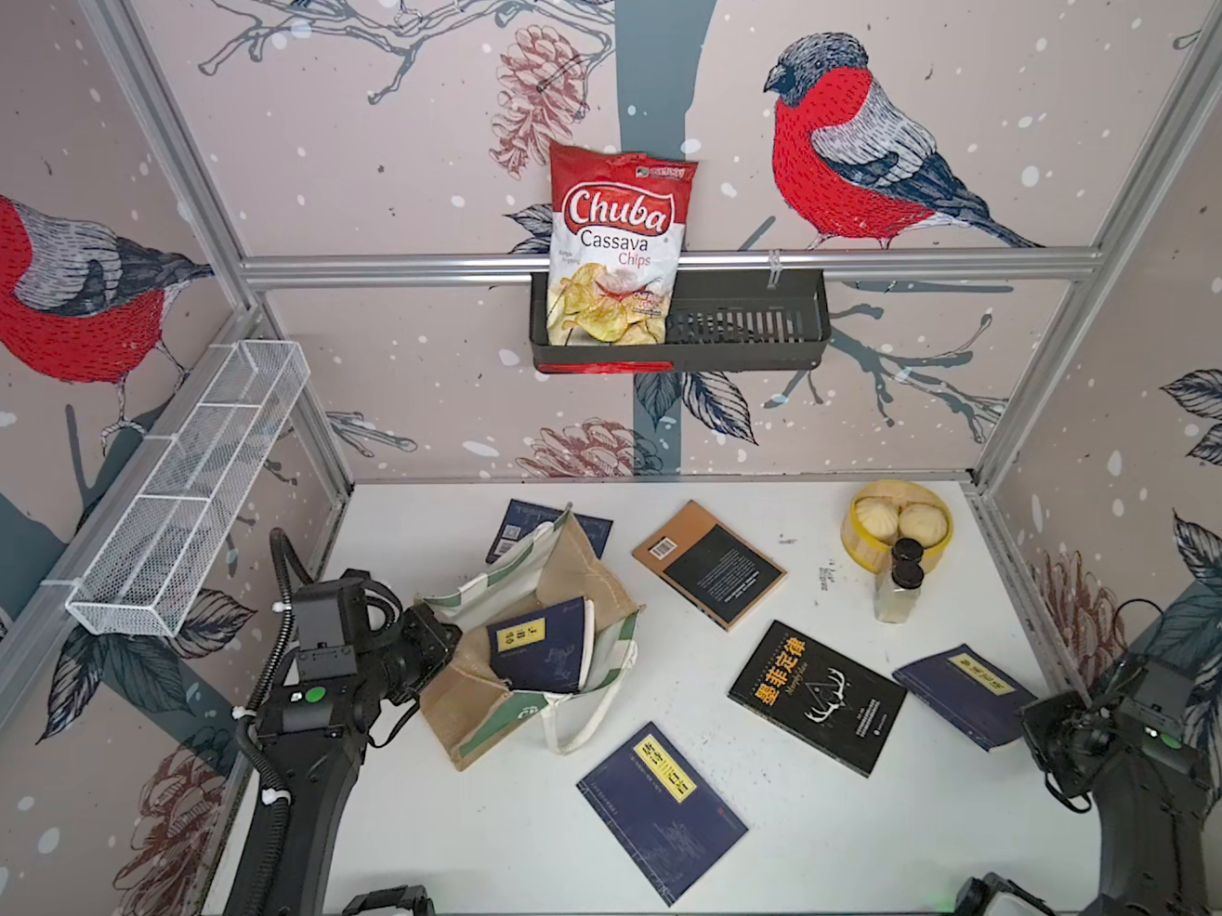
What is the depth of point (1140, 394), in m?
0.879
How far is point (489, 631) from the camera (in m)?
0.992
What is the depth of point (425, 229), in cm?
92.9
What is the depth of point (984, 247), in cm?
94.9
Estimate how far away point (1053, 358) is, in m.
1.044
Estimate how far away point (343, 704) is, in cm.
54.2
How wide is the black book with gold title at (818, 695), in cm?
14.4
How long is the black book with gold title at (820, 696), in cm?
21.1
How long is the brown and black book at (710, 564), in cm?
22.0
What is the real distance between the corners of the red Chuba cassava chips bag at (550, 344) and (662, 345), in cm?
15.0
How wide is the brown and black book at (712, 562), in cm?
15.4
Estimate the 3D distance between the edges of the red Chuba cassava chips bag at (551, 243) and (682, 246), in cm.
16.9
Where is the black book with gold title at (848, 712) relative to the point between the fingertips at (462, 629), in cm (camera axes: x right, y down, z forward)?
50.0, 13.0, 11.9
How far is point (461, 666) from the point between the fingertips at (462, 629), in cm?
6.0
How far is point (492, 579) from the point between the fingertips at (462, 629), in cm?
7.0
